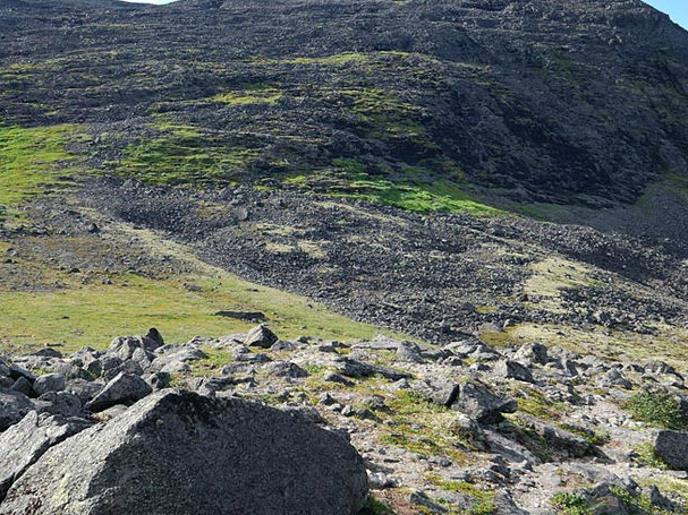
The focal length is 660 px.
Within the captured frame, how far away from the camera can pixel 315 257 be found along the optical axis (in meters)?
69.3

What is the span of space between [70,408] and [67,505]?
506 centimetres

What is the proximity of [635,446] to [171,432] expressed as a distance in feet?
53.0

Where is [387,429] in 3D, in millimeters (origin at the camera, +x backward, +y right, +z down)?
(-18282, 1152, 4717)

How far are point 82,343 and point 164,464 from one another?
30.0 meters

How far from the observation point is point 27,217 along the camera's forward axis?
239 ft

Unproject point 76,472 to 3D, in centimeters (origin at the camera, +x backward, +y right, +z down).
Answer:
(-945, -395, 319)

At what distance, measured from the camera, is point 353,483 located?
465 inches

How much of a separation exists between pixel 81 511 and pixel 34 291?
4474cm

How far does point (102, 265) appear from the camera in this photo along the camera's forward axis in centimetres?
5994

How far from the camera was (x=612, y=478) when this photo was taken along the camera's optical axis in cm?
1616

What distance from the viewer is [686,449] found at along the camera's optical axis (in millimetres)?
19926

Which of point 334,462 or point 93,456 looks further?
point 334,462

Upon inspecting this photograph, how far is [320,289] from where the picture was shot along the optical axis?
63.1m

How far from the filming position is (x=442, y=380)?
21.9m

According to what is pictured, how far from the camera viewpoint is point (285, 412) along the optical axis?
1187 centimetres

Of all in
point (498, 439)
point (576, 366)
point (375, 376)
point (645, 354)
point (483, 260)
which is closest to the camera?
point (498, 439)

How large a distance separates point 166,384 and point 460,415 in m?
8.65

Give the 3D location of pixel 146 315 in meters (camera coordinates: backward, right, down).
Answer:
(-45.33, -13.81, 4.05)

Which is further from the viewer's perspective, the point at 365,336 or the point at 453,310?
the point at 453,310

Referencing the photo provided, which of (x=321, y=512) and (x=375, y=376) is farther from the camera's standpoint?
(x=375, y=376)

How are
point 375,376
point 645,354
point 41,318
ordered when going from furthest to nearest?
1. point 645,354
2. point 41,318
3. point 375,376

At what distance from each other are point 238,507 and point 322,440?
2.29m
